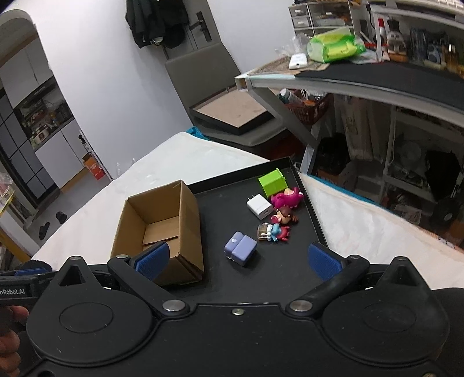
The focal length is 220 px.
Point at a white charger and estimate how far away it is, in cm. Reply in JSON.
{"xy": [259, 206], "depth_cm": 44.0}
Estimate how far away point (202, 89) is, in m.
0.979
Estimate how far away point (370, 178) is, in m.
0.882
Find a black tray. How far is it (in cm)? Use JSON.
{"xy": [220, 203], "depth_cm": 50.9}
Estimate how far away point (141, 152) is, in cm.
169.5
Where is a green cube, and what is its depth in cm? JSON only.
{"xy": [272, 182], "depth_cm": 44.2}
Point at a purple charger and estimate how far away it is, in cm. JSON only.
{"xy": [241, 248], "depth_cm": 35.9}
